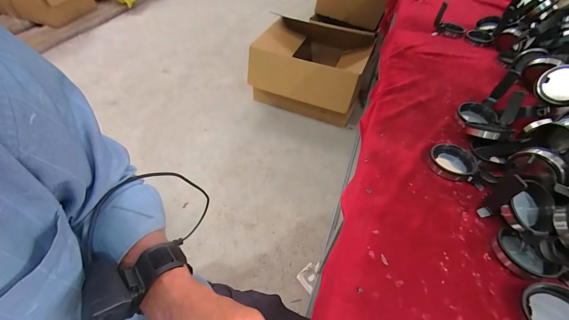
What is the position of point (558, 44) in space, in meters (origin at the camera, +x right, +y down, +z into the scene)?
(0.711, -0.299, 0.647)

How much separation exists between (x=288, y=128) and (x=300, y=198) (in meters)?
0.482

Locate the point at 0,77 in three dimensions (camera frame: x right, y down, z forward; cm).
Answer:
(-18.3, -5.3, 16.0)

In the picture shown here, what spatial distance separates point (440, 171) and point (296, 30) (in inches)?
57.11

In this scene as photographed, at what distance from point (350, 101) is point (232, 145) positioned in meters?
0.773

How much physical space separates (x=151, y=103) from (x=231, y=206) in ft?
3.062

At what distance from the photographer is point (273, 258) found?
3.467 ft

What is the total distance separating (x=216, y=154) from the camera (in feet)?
4.727

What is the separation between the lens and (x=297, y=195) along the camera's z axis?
4.175ft

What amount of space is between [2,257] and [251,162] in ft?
3.952

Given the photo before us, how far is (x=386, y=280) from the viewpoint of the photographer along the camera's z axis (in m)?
0.319

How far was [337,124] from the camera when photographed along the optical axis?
5.430ft

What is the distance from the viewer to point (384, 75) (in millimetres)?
648

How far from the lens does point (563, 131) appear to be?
1.220ft

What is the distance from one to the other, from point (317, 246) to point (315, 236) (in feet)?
0.163

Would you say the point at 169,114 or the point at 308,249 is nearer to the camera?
the point at 308,249

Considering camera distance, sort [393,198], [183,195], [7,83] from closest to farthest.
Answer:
1. [7,83]
2. [393,198]
3. [183,195]

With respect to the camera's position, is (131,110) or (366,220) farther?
(131,110)

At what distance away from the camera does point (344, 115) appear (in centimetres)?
161.6

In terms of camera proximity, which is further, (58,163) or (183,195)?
(183,195)

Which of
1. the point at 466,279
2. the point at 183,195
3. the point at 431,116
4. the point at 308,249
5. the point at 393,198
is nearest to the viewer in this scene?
the point at 466,279

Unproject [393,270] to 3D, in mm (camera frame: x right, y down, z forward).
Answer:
(143, 145, 327)

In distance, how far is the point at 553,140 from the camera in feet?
1.251
